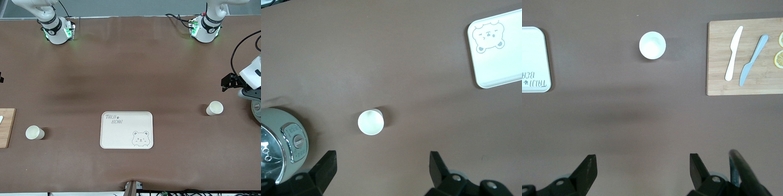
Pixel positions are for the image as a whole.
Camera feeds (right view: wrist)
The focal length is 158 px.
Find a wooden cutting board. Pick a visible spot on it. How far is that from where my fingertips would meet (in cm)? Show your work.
Where the fingertips would meet: pixel (643, 156), depth ≈ 16.4 cm
Wooden cutting board: pixel (717, 61), depth ≈ 51.5 cm
Forward = object depth - fingertip depth = 51.5 - 16.4 = 35.1 cm
Right of the fingertips ≈ 22.2 cm
Down from the fingertips ≈ -18.2 cm
Straight-line distance = √(forward² + right² + down²) = √(35.1² + 22.2² + (-18.2)²) = 45.3 cm
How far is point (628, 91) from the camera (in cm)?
55.9
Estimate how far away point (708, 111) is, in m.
0.560
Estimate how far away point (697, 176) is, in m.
0.124
